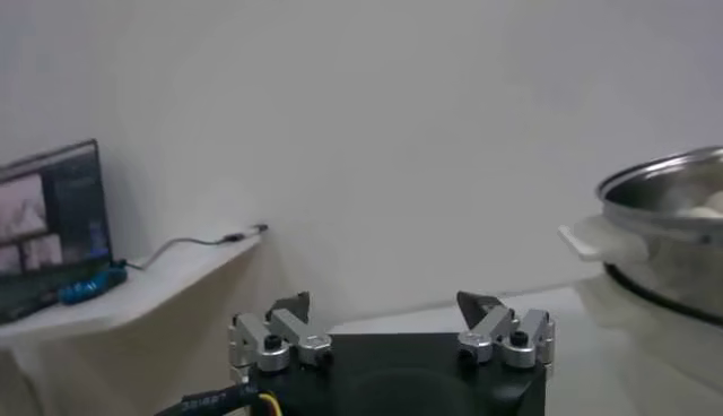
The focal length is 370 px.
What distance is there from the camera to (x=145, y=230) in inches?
31.43

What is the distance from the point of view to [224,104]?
0.716m

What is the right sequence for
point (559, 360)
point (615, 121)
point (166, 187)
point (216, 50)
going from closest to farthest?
point (559, 360) → point (615, 121) → point (216, 50) → point (166, 187)

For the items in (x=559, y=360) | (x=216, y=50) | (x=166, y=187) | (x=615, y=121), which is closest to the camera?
(x=559, y=360)

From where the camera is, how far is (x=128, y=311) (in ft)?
1.369

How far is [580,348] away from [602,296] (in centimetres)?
19.0

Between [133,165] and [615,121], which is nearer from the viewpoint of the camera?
[615,121]

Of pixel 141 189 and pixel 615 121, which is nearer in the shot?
pixel 615 121

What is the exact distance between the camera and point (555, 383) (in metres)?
0.423

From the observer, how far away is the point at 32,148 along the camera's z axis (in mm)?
832

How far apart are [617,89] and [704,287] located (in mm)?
441

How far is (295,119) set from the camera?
689 millimetres

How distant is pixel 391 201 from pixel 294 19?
1.206ft

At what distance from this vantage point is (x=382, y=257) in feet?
2.284

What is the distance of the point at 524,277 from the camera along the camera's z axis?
25.55 inches

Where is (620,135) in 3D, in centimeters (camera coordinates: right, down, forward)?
(40.4, -12.0, 58.0)

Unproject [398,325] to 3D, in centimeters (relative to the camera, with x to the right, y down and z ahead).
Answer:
(5.8, 19.8, 64.9)

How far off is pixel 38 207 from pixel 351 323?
0.737 metres

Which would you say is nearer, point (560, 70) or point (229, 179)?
point (560, 70)

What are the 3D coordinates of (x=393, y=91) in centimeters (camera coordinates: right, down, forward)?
(4.9, -20.8, 64.2)

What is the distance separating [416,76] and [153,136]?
54.6cm

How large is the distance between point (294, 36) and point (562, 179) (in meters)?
0.525

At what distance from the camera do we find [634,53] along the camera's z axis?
553 millimetres
